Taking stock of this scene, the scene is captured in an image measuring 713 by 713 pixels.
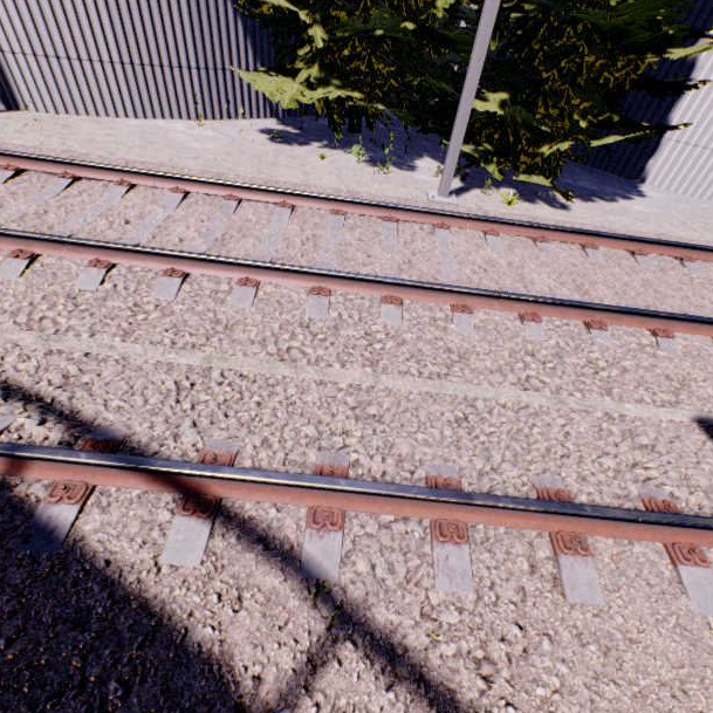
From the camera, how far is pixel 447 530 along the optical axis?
2.30 m

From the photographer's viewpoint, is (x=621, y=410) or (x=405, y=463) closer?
(x=405, y=463)

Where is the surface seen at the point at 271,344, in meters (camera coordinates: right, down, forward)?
(-0.81, -0.11, 3.60)

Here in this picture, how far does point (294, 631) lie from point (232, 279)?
335 cm

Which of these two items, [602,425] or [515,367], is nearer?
[602,425]

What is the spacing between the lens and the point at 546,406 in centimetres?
341

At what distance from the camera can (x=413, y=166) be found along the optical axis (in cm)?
827

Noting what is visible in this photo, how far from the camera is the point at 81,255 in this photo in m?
4.04

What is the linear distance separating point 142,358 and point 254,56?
881 centimetres

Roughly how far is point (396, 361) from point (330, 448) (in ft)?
4.06

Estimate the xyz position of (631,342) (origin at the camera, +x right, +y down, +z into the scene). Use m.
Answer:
(3.05, -0.15, 4.10)

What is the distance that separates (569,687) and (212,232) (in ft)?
17.5

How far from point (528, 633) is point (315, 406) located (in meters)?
2.00

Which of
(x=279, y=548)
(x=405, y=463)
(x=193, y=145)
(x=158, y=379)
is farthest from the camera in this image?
(x=193, y=145)

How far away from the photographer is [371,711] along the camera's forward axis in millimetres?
1732

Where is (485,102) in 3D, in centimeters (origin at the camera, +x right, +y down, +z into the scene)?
(268, -526, 781)

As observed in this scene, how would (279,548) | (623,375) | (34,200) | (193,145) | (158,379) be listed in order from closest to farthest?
(279,548)
(158,379)
(623,375)
(34,200)
(193,145)

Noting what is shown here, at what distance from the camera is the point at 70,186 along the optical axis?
5.40 metres

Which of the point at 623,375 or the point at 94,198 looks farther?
the point at 94,198

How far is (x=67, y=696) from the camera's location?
1679 mm

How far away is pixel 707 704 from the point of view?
1.87m

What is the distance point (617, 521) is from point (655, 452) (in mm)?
1078

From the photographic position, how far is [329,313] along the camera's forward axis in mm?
3946
